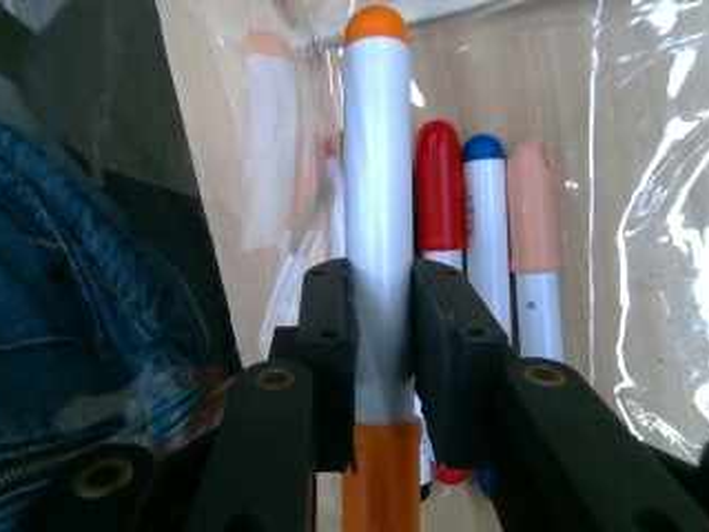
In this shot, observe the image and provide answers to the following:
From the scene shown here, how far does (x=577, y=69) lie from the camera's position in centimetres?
17.6

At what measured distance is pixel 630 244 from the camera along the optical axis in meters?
0.178

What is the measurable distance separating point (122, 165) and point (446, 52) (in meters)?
0.191

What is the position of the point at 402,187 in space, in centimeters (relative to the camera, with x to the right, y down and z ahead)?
(1.2, -2.0, 12.2)

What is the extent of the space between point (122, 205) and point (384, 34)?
0.205 m

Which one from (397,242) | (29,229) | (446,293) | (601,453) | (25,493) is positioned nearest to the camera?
(601,453)

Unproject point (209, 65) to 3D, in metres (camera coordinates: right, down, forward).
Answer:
(-0.060, -0.083, 0.196)

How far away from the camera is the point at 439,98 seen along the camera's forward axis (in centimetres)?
18.4

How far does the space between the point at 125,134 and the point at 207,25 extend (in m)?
0.105

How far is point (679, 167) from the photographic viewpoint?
17.4cm

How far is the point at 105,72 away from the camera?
0.271 metres

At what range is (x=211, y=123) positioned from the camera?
0.198 metres

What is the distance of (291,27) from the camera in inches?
7.46

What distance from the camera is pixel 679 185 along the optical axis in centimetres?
17.4

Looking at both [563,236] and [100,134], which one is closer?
[563,236]

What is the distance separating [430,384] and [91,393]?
0.626 feet

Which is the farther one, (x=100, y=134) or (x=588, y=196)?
(x=100, y=134)

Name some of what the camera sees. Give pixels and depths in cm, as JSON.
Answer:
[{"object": "orange-capped marker", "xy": [377, 167], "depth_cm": 12.0}, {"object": "blue marker", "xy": [484, 209], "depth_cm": 16.9}, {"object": "red marker", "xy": [442, 185], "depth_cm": 17.0}, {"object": "peach marker", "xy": [535, 209], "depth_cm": 16.9}]
